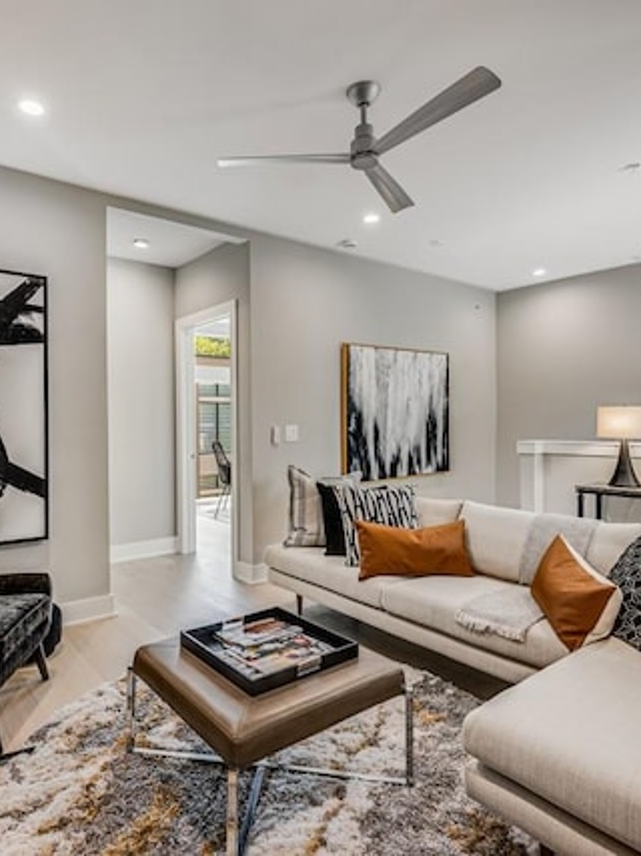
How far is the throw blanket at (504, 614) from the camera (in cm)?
240.0
